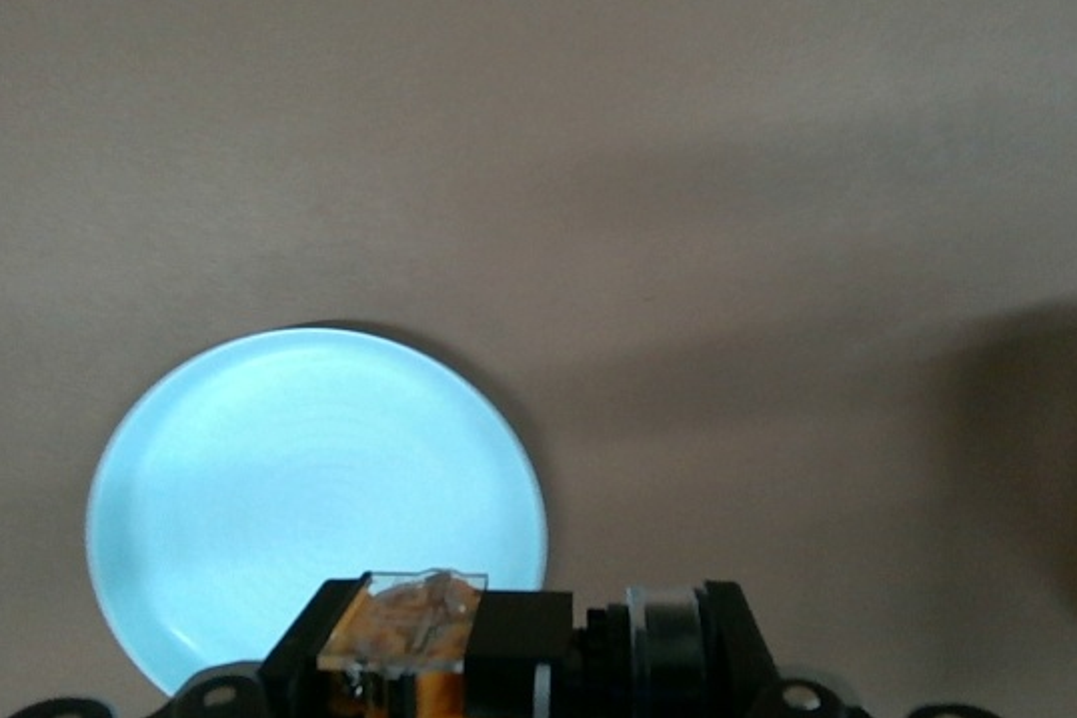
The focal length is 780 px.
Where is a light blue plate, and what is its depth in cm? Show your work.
Pixel: (299, 459)
Opposite edges: (89, 550), (509, 429)
Size in the image = sqrt((509 - 89)**2 + (550 - 429)**2) = 437 px
Physical size ~ 17.7 cm
Distance = focal length * physical size / size in the image = 780 * 17.7 / 437 = 31.6 cm
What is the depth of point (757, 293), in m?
0.343
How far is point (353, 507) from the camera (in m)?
0.331
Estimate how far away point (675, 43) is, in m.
0.321
